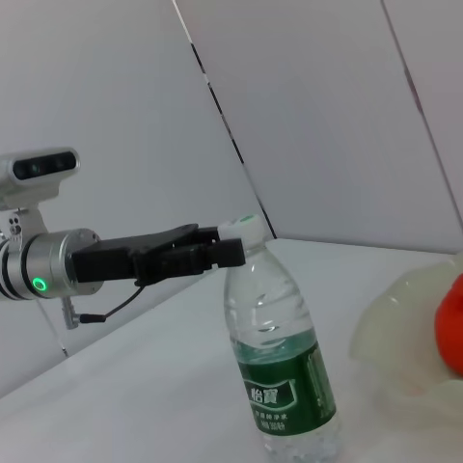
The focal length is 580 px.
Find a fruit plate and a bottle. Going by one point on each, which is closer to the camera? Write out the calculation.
Fruit plate: pixel (393, 341), depth ≈ 46.6 cm
Bottle: pixel (275, 346), depth ≈ 38.1 cm
Compare the depths: 38.1 < 46.6
Answer: bottle
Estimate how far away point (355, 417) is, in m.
0.467
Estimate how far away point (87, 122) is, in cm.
89.7
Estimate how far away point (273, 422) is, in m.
0.392
